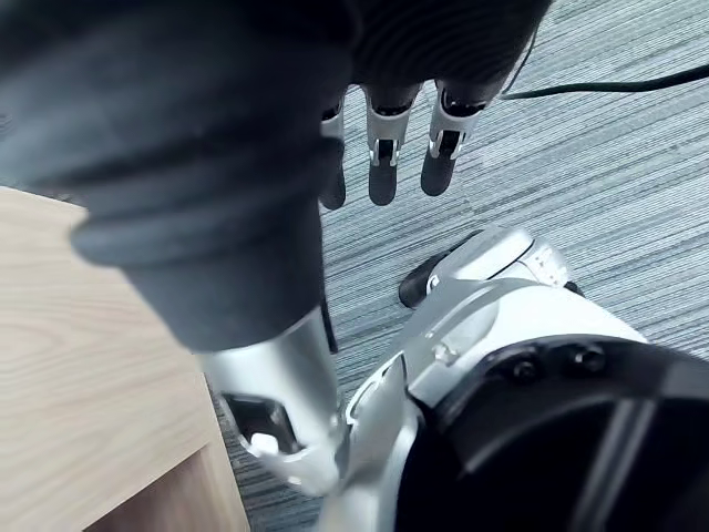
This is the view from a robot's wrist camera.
> Find the depth of pixel column 622, row 208. Answer in cm. A rough figure will do. Just the number.
54
> Ranking pixel column 201, row 470 and pixel column 674, row 253 by distance from the camera, which comes out farther?
pixel column 201, row 470
> distance camera pixel column 376, row 480
Answer in cm. A rough figure will do. Just the number.
7
> Judging from the image, how far is pixel column 376, row 480 from pixel column 674, row 253 (cm)? A rough figure will do. Just the number.
69
> Can you tell how far pixel column 660, row 58 is from the camera (cm)? A rough figure will do. Just the number.
54
> Identify whichever of pixel column 433, row 88 and pixel column 120, row 397 lies farther from the camera.
pixel column 433, row 88
> Between pixel column 622, row 208 and pixel column 201, row 470, what's the distance (cm)? A rough figure will do. Just the number.
85
